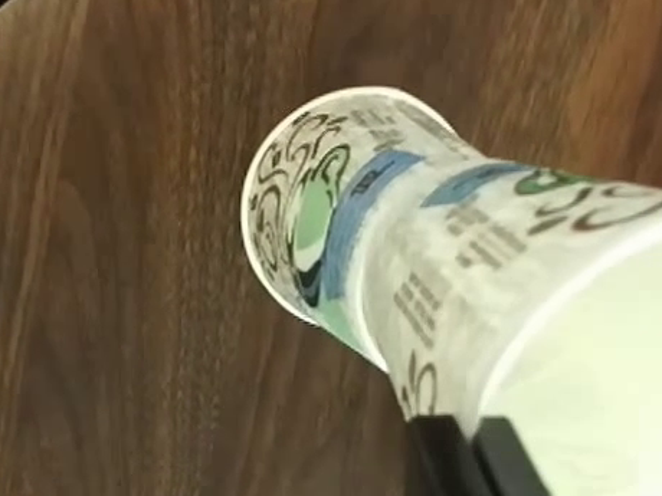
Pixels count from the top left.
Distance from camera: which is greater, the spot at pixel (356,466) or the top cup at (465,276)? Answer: The spot at pixel (356,466).
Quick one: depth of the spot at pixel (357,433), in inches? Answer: About 16.2 inches.
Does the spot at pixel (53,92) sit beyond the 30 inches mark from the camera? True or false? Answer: False.
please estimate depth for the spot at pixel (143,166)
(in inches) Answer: About 14.5 inches.
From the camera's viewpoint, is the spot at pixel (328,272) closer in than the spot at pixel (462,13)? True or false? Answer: True.
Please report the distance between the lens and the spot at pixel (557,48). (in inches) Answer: About 15.6 inches.
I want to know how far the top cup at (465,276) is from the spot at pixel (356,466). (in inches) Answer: About 9.3 inches.
